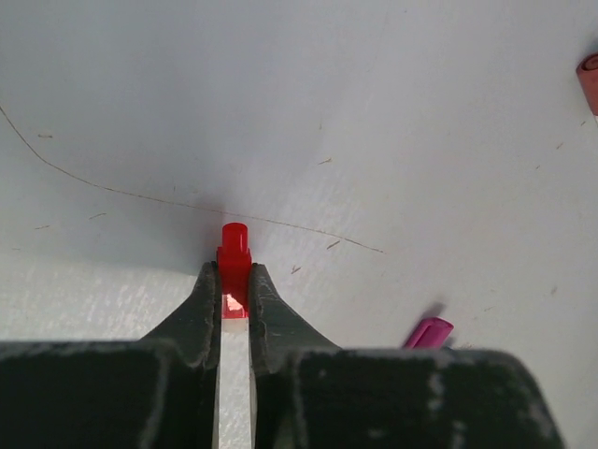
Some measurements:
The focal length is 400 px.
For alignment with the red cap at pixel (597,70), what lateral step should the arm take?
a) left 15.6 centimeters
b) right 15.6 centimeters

b

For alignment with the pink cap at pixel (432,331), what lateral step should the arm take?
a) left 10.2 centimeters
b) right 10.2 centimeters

b

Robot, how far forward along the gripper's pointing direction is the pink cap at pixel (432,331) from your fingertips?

0.9 centimeters

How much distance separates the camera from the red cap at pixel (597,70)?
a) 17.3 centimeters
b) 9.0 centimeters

a

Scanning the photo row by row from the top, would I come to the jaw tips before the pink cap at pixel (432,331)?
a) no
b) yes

b

